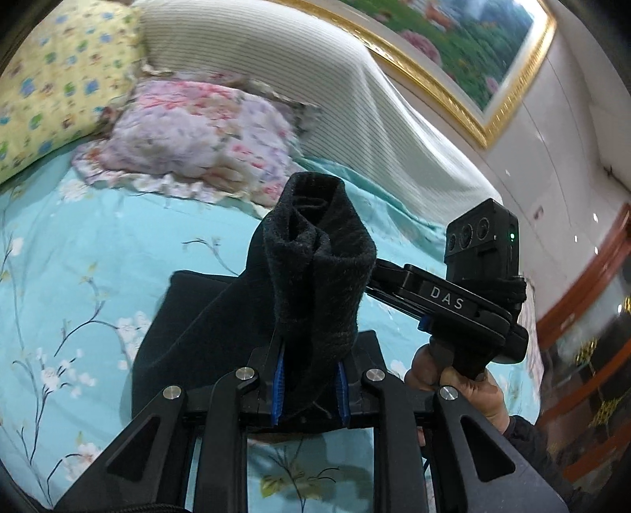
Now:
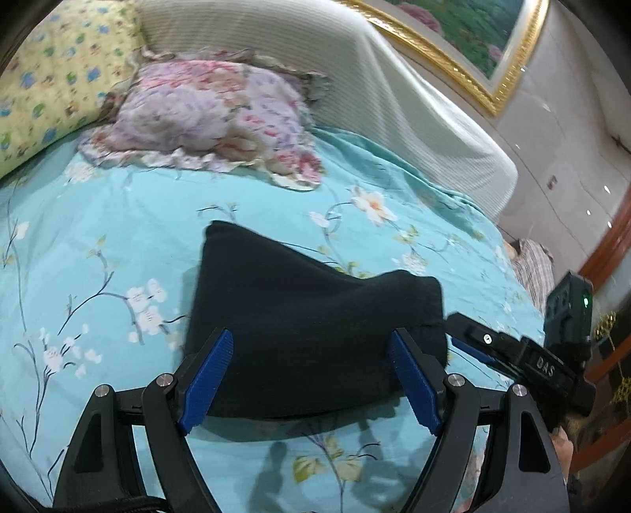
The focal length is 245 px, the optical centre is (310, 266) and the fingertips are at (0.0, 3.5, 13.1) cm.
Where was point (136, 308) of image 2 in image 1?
[125, 338]
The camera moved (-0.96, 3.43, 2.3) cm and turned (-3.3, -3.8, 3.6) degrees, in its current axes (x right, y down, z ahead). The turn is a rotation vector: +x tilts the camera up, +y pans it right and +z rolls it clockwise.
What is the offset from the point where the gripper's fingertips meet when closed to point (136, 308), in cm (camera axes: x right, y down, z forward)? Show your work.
Same point in image 1: (125, 338)
Lens distortion: too large to triangulate
Depth ≈ 18.2 cm
Right of the camera ≈ -16.1 cm
Down from the camera ≈ 3.9 cm
From the fingertips = (right, down, depth) - fingertips = (-16.1, 3.9, 18.2) - (0.0, 3.5, 13.1) = (-16.1, 0.4, 5.1) cm
Would closing now pinch that exact spot? no
